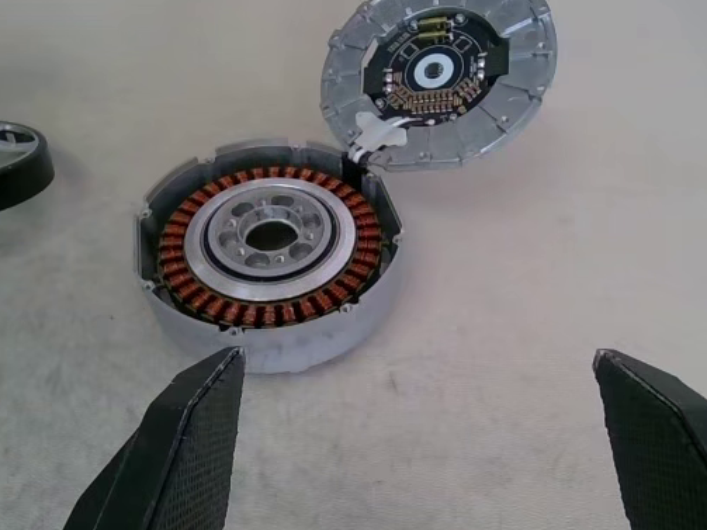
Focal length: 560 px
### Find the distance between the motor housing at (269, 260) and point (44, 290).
8.6 cm

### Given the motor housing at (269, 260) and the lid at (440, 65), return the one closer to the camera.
the motor housing

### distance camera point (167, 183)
20.2 cm

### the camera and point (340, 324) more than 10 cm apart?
yes

